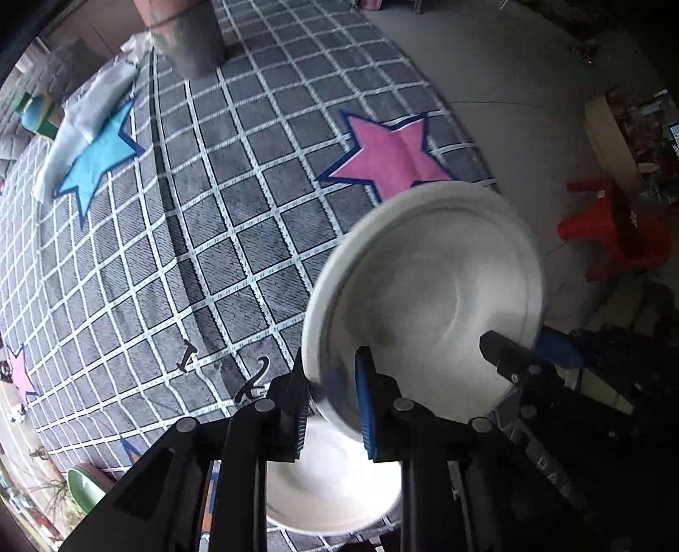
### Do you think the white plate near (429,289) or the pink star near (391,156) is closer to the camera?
The white plate is nearer the lens.

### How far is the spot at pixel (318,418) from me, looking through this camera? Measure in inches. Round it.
Roughly 8 in.

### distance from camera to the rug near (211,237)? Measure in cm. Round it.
About 19 cm from the camera.

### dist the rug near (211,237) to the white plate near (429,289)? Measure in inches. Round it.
roughly 7 in

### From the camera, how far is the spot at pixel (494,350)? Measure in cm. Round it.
Approximately 12 cm.

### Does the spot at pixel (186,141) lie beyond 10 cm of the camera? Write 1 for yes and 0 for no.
1

